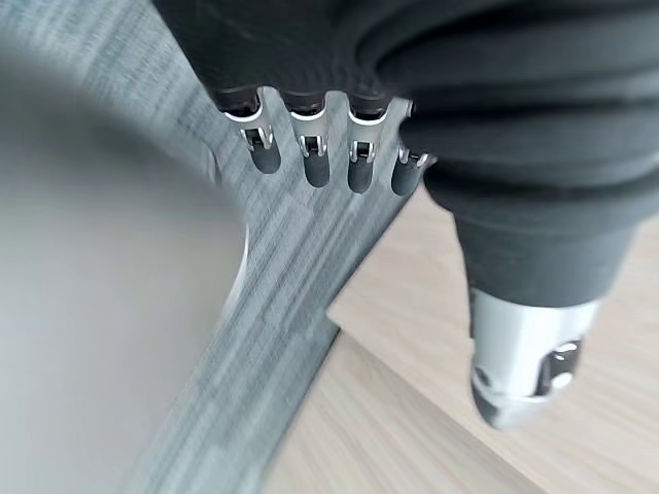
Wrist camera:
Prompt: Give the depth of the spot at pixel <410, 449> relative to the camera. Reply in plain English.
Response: From the viewpoint of this photo, the spot at pixel <410, 449> is 19.5 inches away.

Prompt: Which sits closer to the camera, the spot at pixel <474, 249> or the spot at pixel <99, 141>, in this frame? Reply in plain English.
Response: Between the spot at pixel <474, 249> and the spot at pixel <99, 141>, the lens is nearest to the spot at pixel <474, 249>.

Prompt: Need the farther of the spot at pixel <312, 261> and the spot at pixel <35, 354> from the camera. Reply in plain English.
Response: Of the spot at pixel <312, 261> and the spot at pixel <35, 354>, the camera is farther from the spot at pixel <312, 261>.

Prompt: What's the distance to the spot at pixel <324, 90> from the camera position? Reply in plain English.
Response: In this image, the depth of the spot at pixel <324, 90> is roughly 3.1 inches.

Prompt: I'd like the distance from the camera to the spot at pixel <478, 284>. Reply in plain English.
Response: Seen from the camera, the spot at pixel <478, 284> lies at a depth of 2.5 inches.

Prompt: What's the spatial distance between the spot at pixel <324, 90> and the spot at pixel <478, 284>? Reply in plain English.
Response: A string stretched from the spot at pixel <324, 90> to the spot at pixel <478, 284> would measure 2.3 inches.

